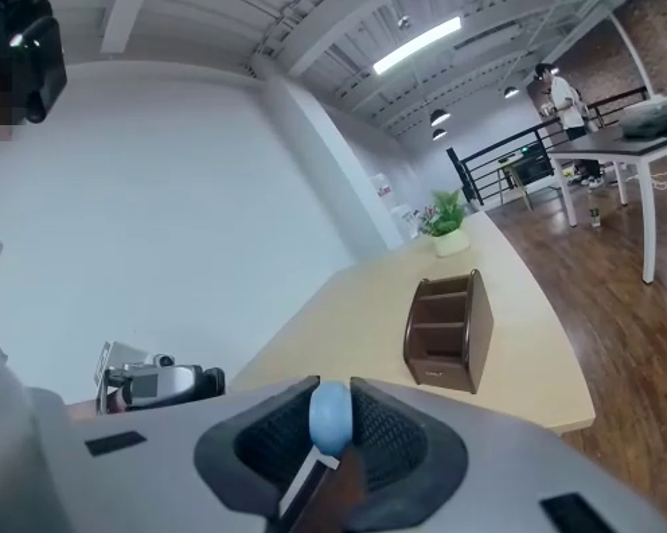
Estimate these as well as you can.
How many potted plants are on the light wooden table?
One
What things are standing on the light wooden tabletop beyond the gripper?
A brown wooden organizer and a potted plant
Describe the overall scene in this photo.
The view is tilted and looks past a gripper toward a light wooden table against a white wall. A small brown wooden organizer and a leafy green plant in a pale pot stand on the table. Behind it is a large room with a wood floor, ceiling lights, a black railing and a person standing near another table.
Which object has the greater depth, the point near (330, 415) or the spot at pixel (226, 234)?
spot at pixel (226, 234)
Quick one: the spot at pixel (283, 93) nearer the lens than the spot at pixel (517, 236)? Write 1 for yes and 0 for no.
1
